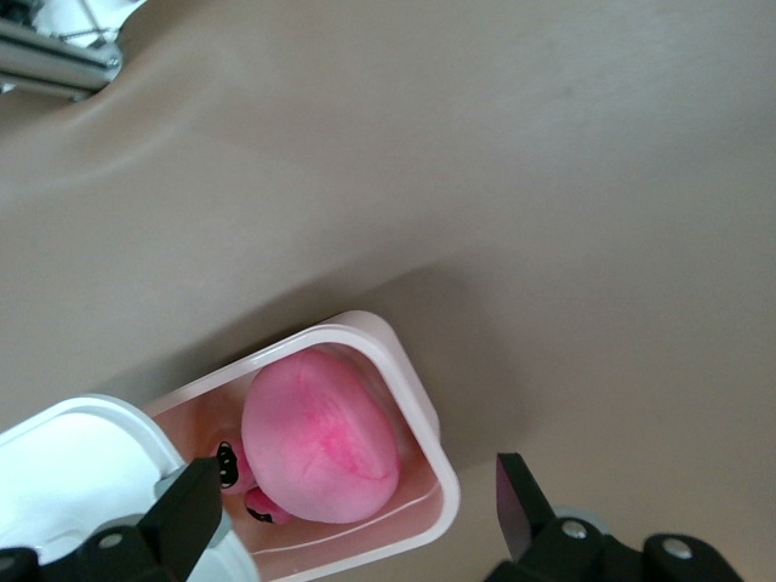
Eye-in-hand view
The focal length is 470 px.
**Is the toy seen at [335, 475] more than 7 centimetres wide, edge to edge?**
Yep.

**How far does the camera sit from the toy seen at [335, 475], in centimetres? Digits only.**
45.8

